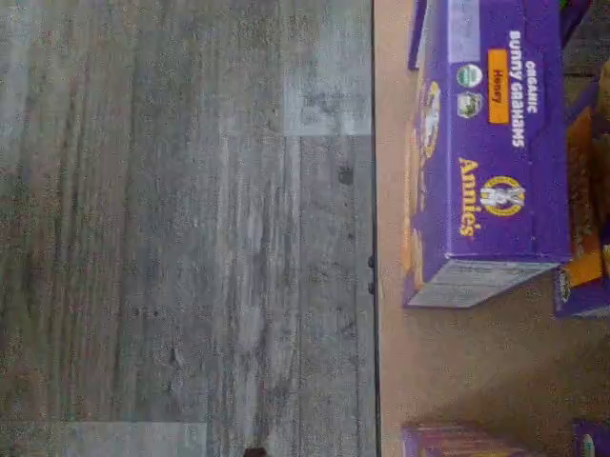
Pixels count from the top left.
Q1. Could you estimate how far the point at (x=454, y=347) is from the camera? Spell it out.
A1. Four hundred four millimetres.

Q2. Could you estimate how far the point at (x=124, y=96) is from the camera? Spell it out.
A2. Five hundred thirty-five millimetres.

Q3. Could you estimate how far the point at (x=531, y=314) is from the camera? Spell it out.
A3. Four hundred four millimetres.

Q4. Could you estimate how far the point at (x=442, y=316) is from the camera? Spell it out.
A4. Four hundred nine millimetres.

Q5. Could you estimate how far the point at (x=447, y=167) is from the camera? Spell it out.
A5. Two hundred twenty-six millimetres.

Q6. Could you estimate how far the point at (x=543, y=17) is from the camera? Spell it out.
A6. Two hundred thirty-five millimetres.

